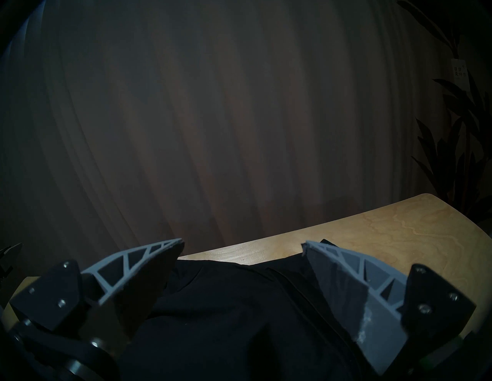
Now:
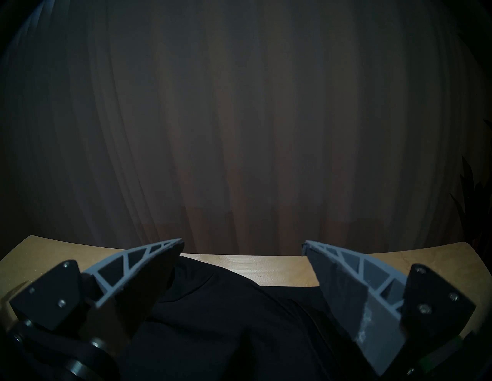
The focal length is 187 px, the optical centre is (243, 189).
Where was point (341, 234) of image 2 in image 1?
[319, 216]
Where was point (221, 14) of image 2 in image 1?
[168, 34]
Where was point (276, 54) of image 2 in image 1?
[225, 63]
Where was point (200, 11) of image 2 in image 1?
[148, 34]
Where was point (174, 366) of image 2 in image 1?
[182, 351]
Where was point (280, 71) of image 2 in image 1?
[231, 78]
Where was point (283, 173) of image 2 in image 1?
[253, 171]
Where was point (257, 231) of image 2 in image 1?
[242, 230]
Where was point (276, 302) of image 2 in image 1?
[256, 273]
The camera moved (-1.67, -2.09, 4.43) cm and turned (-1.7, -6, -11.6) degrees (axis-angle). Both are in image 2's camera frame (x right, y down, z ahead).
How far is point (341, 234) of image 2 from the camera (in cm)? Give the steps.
Match in image 1: (319, 216)
Lens distortion: small
Without the rotation = (319, 216) rotated by (1.7, 6, 11.6) degrees = (335, 229)
Parallax in x = 335 − 341 = -6 px, too small to triangulate
Depth by eye ≈ 86.9 cm
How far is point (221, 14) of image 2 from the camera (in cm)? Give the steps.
Match in image 1: (168, 34)
Lens distortion: too large to triangulate
Depth by eye ≈ 59.3 cm
